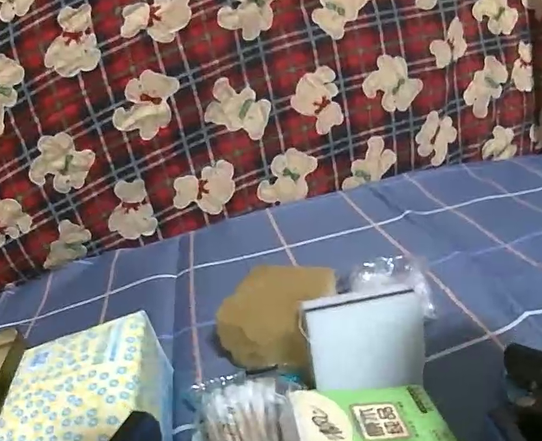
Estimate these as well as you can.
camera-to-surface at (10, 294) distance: 41.3 centimeters
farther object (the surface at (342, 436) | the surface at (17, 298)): the surface at (17, 298)
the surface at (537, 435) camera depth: 9.5 centimeters
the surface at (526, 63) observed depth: 47.2 centimeters
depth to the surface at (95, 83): 36.9 centimeters
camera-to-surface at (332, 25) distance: 41.5 centimeters
